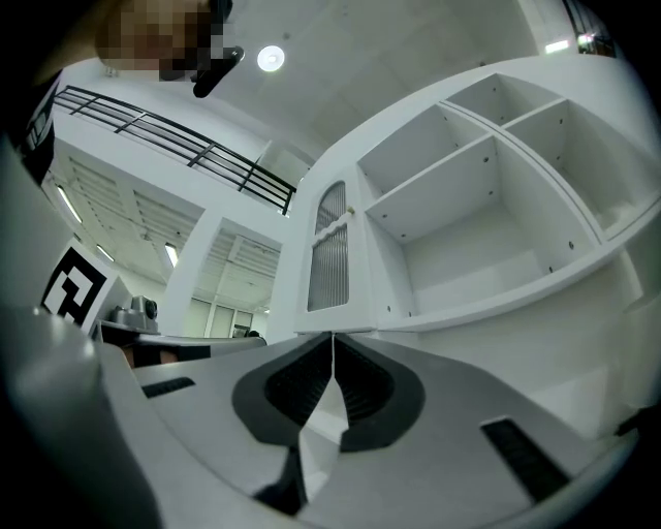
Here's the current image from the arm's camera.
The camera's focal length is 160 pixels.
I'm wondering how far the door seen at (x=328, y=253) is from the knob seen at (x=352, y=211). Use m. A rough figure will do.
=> Approximately 0.15 m
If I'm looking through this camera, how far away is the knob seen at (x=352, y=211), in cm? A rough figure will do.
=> Approximately 44 cm
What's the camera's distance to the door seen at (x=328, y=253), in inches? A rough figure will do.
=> Approximately 19 in
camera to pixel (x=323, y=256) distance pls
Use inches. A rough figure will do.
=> Approximately 20 in
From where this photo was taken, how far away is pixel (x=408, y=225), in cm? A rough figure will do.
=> Approximately 47 cm
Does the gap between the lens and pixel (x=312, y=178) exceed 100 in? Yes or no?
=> No
